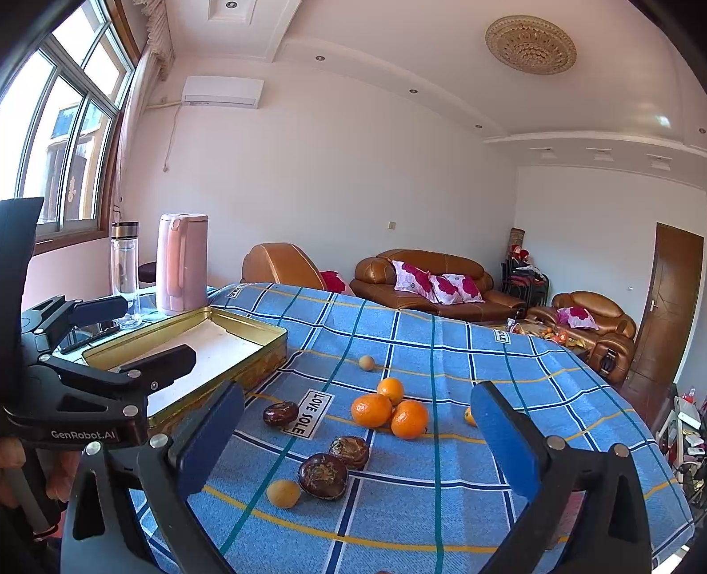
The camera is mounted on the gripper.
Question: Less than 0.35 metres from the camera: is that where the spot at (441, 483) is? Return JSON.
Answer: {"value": true}

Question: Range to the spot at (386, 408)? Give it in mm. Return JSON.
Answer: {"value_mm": 284}

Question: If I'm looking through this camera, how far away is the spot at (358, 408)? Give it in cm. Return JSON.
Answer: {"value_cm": 28}

